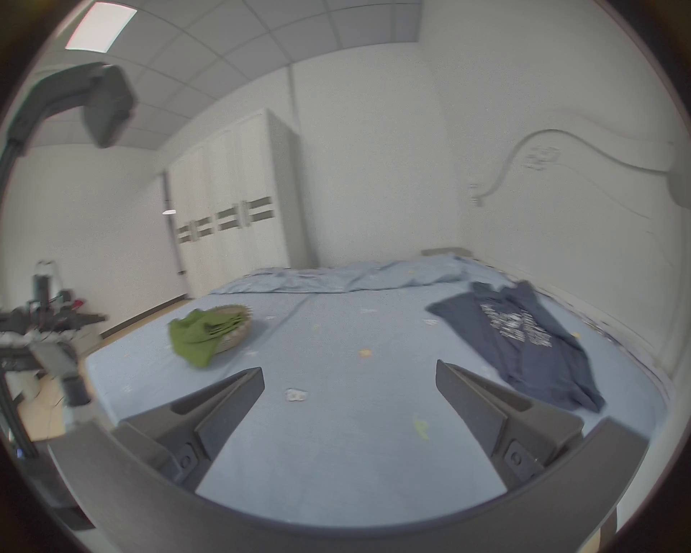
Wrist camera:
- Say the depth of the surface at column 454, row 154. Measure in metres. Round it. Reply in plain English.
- From the viewpoint of this photo, the surface at column 454, row 154 is 1.4 m away.
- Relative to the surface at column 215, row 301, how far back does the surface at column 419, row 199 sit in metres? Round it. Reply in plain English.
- Relative to the camera, the surface at column 419, row 199 is deeper than the surface at column 215, row 301 by 0.6 m.
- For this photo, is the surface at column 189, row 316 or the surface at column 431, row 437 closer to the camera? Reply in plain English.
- Of the surface at column 189, row 316 and the surface at column 431, row 437, the one in front from the camera's view is the surface at column 431, row 437.
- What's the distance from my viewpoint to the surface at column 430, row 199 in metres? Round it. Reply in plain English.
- The depth of the surface at column 430, row 199 is 1.7 m.
